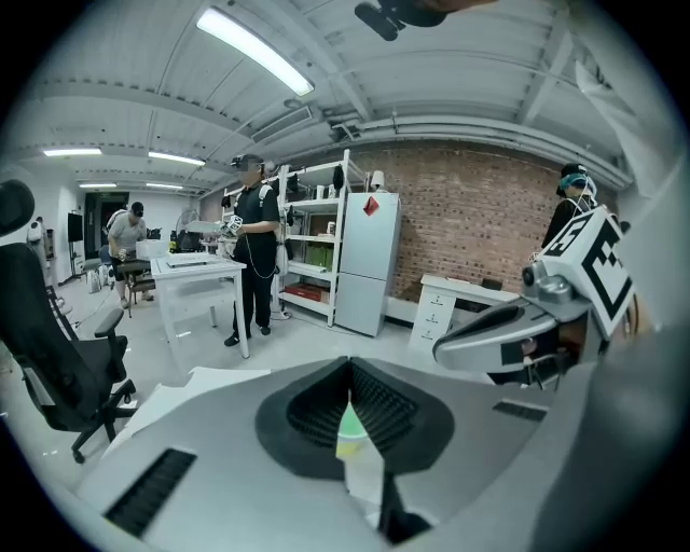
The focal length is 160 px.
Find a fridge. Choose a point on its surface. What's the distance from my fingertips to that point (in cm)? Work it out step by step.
Where the fingertips would meet: at (356, 352), depth ≈ 11.0 cm
Fridge: at (372, 217), depth ≈ 149.4 cm
Ahead = object depth − fingertip depth = 149.4 − 11.0 = 138.4 cm
Right of the fingertips ≈ 24.9 cm
Down from the fingertips ≈ -63.6 cm
Total distance = √(ahead² + right² + down²) = √(138.4² + 24.9² + (-63.6)²) = 154.3 cm
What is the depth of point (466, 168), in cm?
146.3
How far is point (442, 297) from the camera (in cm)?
137.1
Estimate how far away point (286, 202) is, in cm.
218.7
